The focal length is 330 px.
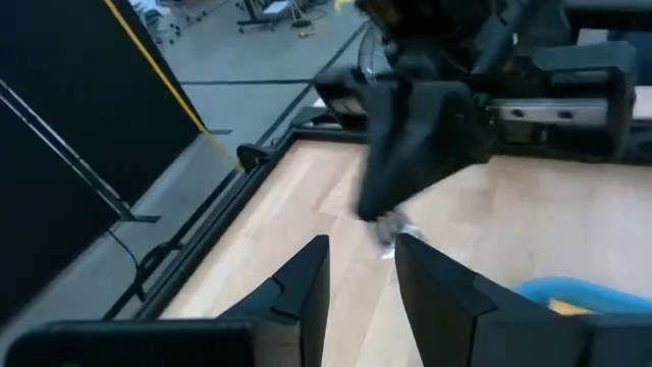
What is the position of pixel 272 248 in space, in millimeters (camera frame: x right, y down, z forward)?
(-74, 81, 437)

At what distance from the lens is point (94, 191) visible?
188.1 centimetres

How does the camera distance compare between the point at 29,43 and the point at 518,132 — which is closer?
the point at 518,132

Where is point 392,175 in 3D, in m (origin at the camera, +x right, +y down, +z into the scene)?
(0.030, -0.005, 0.155)

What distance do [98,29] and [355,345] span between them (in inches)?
86.83

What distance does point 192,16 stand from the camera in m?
5.151

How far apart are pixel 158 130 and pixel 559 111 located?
95.42 inches

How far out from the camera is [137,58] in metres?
1.999

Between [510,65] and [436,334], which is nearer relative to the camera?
[436,334]

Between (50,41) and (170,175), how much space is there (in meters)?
0.967

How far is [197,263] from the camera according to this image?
447mm

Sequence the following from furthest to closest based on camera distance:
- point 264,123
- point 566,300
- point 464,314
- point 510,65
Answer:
point 264,123 > point 566,300 > point 510,65 > point 464,314

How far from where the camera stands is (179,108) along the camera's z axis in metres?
2.321

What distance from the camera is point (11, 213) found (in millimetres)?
1569

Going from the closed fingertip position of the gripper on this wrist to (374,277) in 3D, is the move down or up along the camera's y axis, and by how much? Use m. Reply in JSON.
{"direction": "down", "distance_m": 0.082}

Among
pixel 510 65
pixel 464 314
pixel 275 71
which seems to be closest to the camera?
pixel 464 314

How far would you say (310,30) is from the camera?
3.703 m

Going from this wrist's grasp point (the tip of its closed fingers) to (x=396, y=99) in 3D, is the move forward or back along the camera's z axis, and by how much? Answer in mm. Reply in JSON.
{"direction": "forward", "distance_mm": 67}

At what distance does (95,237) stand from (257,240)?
76.49 inches

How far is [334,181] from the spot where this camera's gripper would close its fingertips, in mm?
389

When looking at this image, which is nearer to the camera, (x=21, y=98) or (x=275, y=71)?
(x=21, y=98)

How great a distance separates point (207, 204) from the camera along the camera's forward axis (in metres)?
1.923

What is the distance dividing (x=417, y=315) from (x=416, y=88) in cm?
12.2

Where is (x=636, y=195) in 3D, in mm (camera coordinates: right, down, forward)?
(335, 9, 355)

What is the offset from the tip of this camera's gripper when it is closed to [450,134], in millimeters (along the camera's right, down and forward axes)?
(51, -46, 54)

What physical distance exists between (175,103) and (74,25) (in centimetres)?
69.5

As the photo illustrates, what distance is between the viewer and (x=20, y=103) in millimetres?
1537
